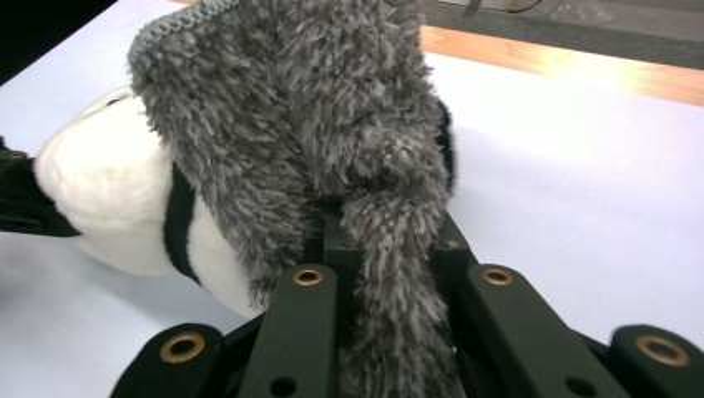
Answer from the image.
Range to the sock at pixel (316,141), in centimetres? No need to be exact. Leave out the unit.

9

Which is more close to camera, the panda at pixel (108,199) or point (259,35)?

point (259,35)

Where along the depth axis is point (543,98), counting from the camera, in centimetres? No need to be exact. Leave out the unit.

30

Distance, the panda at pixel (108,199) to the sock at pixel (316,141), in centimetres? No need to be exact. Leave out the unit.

13

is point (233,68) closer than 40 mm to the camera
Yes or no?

No.

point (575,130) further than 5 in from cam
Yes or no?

Yes.

